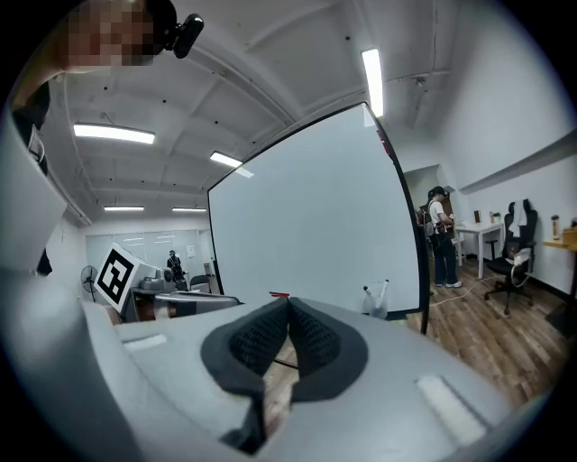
deeper object, the spot at (271, 133) vs the spot at (209, 164): spot at (209, 164)
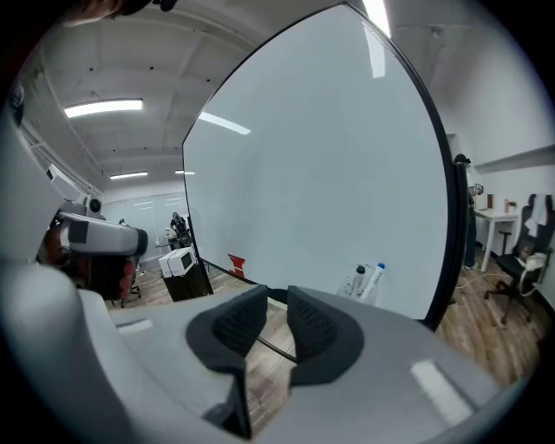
deeper object, the marker located at (375, 278) vs the spot at (186, 276): spot at (186, 276)
